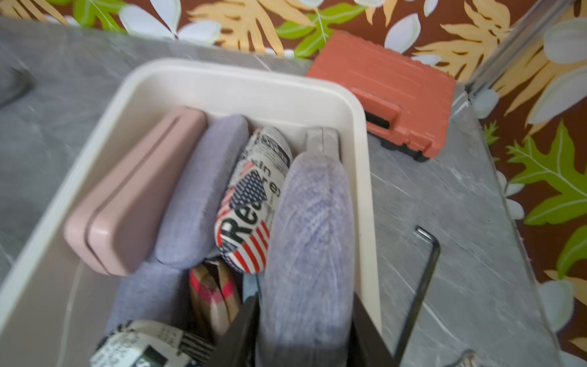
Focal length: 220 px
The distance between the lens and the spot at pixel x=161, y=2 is 45.8 cm.
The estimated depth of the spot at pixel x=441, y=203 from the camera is 38.2 cm.
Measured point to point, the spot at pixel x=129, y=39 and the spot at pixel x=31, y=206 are 36.3 cm apart.
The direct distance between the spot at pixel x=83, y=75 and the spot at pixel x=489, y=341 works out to 79.4 cm.
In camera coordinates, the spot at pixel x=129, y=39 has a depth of 48.0 cm.
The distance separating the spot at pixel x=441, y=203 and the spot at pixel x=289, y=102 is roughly 31.8 cm.
